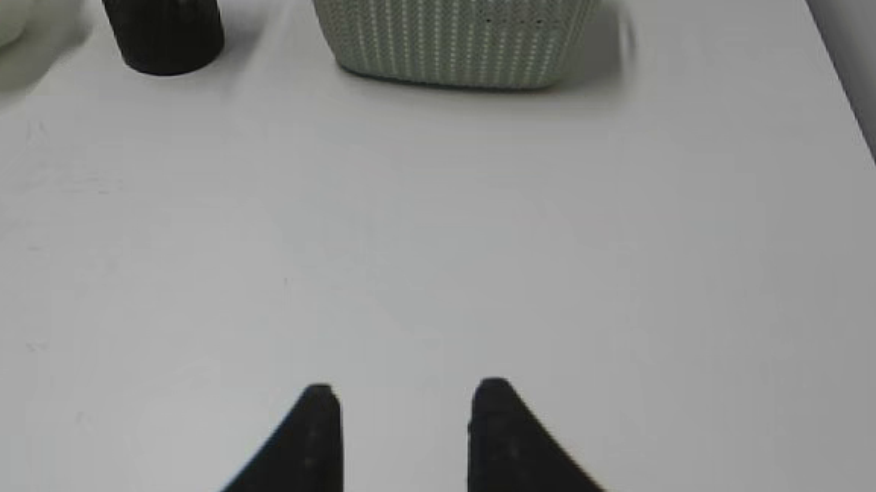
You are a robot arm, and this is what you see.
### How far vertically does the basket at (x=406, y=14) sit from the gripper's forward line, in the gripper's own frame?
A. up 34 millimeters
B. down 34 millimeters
A

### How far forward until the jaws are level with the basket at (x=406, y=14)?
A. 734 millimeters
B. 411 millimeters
B

